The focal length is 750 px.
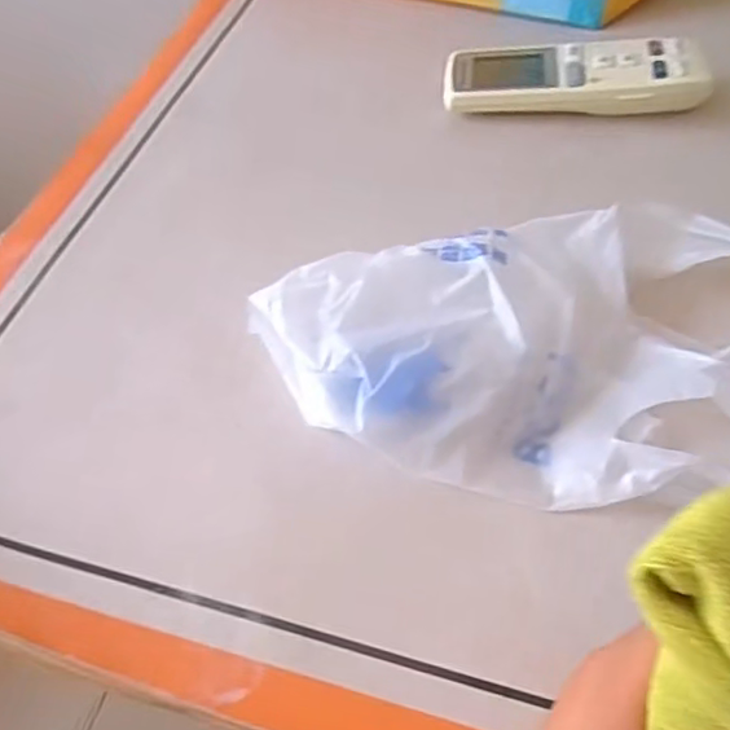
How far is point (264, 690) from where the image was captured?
0.264 metres

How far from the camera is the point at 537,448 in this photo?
0.322 meters

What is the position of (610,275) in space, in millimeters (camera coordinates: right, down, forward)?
(114, -41, 352)

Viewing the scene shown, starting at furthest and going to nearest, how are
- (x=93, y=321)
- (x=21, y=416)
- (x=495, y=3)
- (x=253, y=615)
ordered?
(x=495, y=3)
(x=93, y=321)
(x=21, y=416)
(x=253, y=615)

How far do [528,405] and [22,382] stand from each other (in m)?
0.232

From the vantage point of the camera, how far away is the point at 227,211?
17.15 inches

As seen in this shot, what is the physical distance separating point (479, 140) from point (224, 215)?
0.153m

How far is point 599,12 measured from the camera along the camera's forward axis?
0.518m

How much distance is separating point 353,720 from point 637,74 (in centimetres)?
38.2

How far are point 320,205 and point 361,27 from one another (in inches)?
5.73

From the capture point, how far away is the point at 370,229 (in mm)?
431

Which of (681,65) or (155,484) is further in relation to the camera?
(681,65)

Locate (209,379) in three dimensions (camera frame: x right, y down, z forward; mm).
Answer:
(-72, 8, 350)

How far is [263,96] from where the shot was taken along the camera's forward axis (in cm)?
48.0

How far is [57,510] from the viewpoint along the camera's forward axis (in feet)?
1.033

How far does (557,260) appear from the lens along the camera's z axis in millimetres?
351

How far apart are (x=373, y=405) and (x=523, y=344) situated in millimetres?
72

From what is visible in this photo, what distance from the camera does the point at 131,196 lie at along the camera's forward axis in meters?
0.445

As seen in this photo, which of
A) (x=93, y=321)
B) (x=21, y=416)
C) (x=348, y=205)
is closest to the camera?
(x=21, y=416)

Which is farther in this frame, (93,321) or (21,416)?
(93,321)

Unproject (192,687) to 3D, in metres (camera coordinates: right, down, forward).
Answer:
(-0.063, 0.117, 0.265)

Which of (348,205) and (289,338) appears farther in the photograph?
(348,205)

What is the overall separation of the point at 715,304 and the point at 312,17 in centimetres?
32.1
